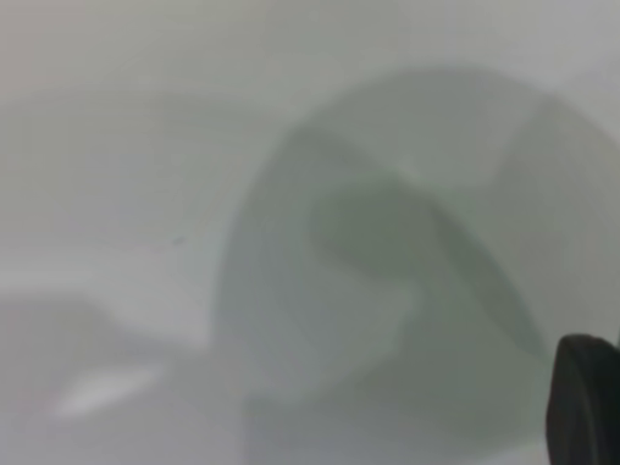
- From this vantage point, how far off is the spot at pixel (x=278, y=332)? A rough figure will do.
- approximately 9 inches
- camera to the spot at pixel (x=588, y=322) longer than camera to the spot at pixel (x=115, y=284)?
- yep
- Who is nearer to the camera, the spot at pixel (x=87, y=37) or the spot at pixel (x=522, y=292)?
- the spot at pixel (x=87, y=37)
